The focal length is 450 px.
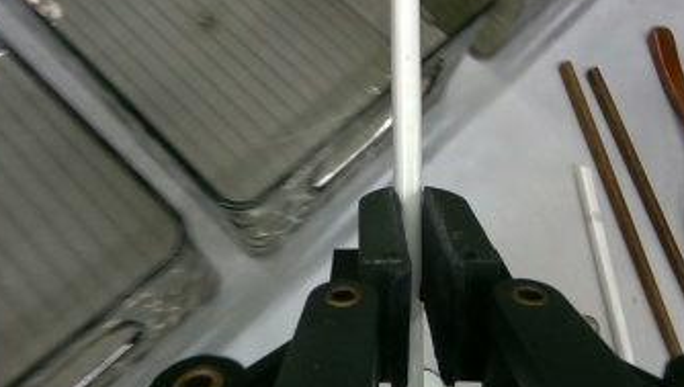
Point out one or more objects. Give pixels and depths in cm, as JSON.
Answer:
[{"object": "chopstick", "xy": [406, 103], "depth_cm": 9.7}]

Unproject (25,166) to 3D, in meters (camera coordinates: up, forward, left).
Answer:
(0.013, 0.227, 0.154)

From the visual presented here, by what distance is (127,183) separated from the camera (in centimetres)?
22.7

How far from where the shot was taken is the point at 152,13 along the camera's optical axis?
0.265 meters

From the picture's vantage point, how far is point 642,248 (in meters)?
0.236

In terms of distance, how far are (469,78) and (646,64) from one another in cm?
13.0

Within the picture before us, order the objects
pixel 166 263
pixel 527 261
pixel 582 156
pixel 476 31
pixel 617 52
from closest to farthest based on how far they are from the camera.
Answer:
1. pixel 166 263
2. pixel 476 31
3. pixel 527 261
4. pixel 582 156
5. pixel 617 52

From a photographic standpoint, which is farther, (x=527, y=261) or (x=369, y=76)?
(x=369, y=76)

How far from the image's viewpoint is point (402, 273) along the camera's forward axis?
2.88 inches

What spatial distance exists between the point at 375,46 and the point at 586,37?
0.149 m

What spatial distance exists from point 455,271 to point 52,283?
20.1cm

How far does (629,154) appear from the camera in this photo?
0.257m

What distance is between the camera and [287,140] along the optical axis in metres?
0.243

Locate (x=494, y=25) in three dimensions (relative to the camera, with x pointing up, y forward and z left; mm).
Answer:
(97, 251, -88)

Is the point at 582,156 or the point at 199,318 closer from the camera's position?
the point at 199,318

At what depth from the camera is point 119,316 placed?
14.2 cm

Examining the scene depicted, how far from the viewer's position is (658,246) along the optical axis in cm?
24.0

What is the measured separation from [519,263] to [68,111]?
24.8cm
